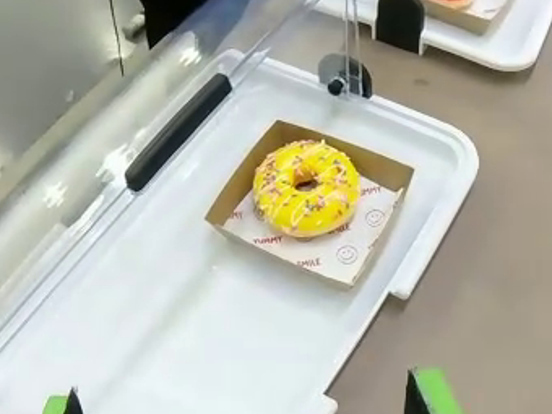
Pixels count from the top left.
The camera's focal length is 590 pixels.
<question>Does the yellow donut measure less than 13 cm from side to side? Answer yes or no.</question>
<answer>yes</answer>
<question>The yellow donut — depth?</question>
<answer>about 51.5 cm</answer>
